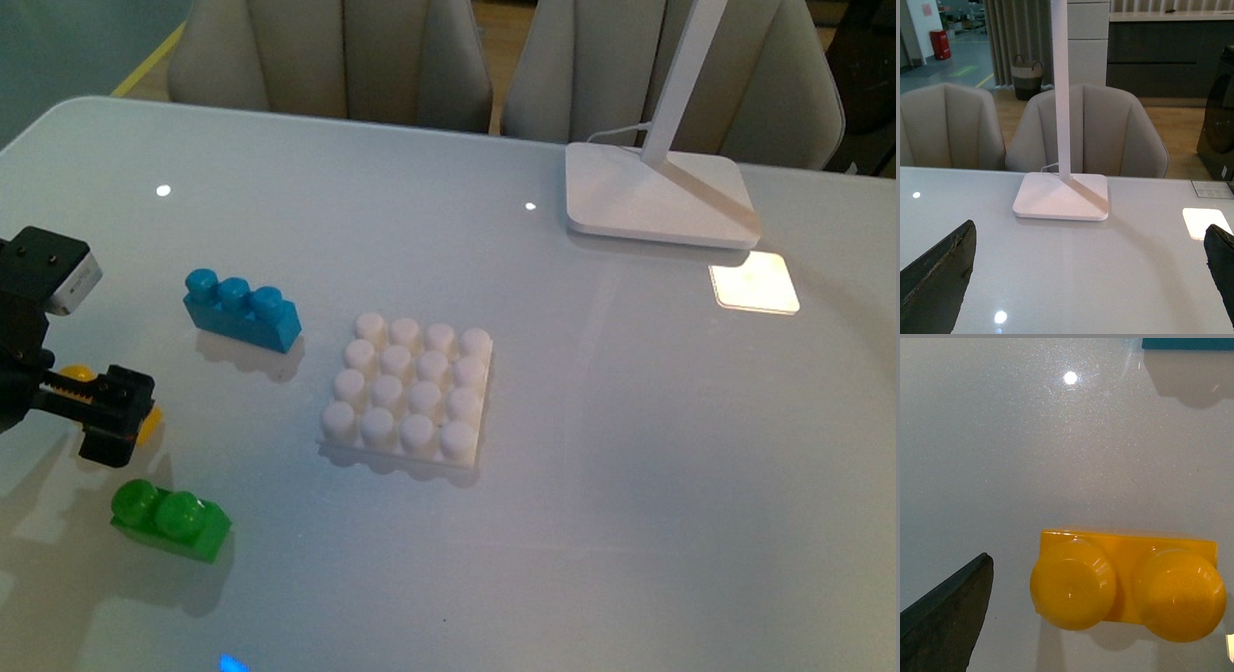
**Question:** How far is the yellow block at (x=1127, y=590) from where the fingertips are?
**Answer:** 1.0 cm

